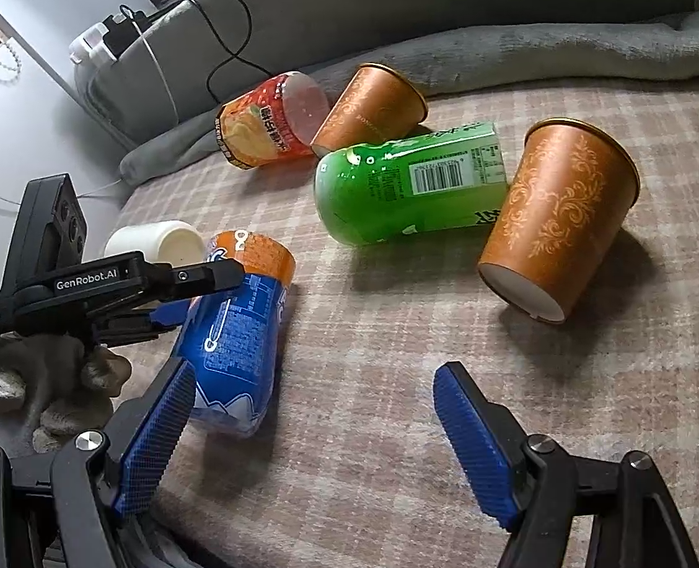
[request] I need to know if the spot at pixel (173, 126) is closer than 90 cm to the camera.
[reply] Yes
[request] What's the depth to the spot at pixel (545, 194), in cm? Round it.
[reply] 15 cm
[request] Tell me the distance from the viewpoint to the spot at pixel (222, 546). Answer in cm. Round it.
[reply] 19 cm
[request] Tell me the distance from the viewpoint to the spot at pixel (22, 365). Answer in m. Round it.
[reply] 0.15 m
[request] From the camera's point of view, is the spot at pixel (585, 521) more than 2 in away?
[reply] Yes
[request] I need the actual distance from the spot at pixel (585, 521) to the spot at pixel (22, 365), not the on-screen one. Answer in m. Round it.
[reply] 0.29 m
